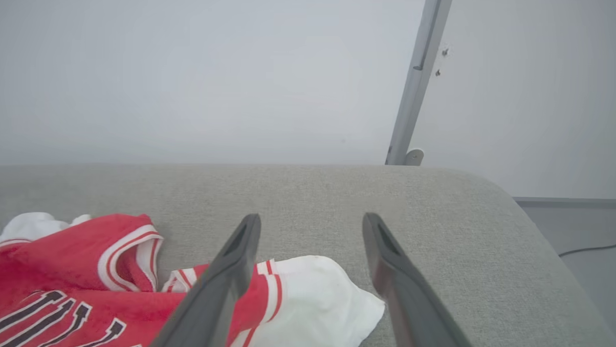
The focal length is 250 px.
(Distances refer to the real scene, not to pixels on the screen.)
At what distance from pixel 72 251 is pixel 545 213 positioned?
1.093 metres

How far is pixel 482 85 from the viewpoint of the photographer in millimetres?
532

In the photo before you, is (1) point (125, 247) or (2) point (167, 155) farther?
(2) point (167, 155)

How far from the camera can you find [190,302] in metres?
0.066

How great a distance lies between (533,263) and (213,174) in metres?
0.428

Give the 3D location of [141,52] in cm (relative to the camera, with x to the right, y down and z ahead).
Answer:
(-29.6, -21.5, 44.3)

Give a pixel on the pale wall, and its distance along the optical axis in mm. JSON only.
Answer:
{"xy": [183, 70], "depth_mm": 465}

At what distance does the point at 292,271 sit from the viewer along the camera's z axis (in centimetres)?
23.8

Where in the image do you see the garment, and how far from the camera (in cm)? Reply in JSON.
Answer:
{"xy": [56, 270], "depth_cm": 20.3}

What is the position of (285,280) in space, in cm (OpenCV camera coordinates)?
(-2.0, 9.4, 22.0)

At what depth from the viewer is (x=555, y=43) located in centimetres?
48.4

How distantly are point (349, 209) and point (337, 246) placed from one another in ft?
0.200

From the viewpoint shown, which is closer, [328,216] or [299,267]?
[299,267]

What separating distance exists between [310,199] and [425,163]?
1.415ft

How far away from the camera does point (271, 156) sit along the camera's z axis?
0.591 m

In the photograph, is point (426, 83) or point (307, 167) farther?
point (426, 83)

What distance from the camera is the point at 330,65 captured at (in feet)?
1.543

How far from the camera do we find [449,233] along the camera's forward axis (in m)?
0.308

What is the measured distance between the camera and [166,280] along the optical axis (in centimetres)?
24.9
